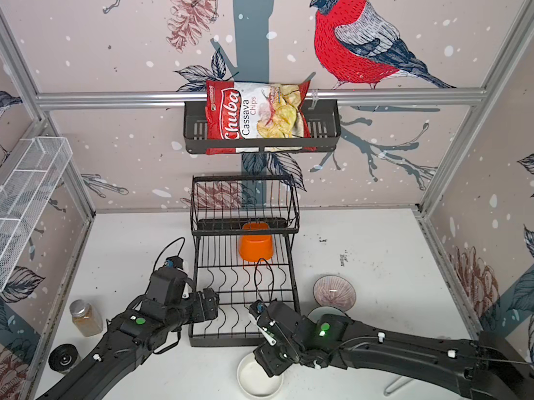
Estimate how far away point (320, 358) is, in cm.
57.1
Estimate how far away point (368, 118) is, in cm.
103.0
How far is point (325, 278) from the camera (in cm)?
99.0
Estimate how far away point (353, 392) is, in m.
0.84
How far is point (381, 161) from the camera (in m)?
1.14
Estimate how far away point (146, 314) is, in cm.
63.4
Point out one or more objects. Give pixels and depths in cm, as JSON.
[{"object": "red cassava chips bag", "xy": [242, 118], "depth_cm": 88.8}, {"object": "small jar with brown contents", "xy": [84, 316], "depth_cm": 87.2}]
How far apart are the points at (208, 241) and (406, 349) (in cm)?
70.9
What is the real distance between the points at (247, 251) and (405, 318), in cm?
47.4
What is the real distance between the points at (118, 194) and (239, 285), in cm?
55.1
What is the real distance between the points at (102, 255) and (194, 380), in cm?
50.1
